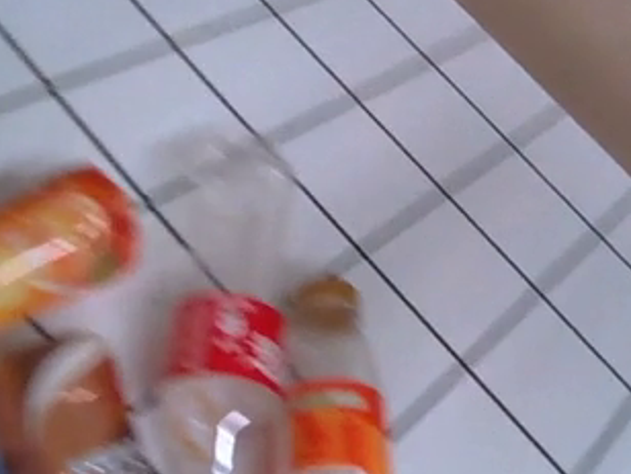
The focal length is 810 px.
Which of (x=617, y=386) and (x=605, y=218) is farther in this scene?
(x=605, y=218)

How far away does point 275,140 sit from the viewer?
0.56 m

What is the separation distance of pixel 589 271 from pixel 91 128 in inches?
14.82

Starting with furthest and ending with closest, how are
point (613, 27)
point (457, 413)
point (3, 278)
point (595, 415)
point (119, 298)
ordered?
point (613, 27) > point (595, 415) > point (457, 413) > point (119, 298) > point (3, 278)

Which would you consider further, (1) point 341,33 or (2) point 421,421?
(1) point 341,33

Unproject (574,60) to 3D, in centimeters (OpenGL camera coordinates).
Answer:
(24.7, 16.8, -75.8)

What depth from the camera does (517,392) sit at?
1.715 ft

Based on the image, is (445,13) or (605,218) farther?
(445,13)

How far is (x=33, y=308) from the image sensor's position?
39.2 centimetres

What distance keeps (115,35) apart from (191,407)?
11.51 inches

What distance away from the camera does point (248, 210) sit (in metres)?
0.52

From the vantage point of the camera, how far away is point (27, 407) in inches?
13.61

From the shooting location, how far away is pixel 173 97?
1.804ft

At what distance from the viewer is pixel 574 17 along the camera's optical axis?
74.2 cm

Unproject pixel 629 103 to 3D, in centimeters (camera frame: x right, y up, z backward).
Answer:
(29.4, 12.4, -74.0)

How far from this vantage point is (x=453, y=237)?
0.58 meters

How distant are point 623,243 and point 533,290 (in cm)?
12.1

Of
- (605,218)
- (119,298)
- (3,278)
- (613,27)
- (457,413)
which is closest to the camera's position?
(3,278)

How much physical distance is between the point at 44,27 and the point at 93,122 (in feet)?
0.27

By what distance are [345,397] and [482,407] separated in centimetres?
13.8

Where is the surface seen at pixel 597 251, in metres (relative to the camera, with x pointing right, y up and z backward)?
(0.224, -0.011, -0.631)

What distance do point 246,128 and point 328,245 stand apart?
102 millimetres

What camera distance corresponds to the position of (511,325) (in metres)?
0.55
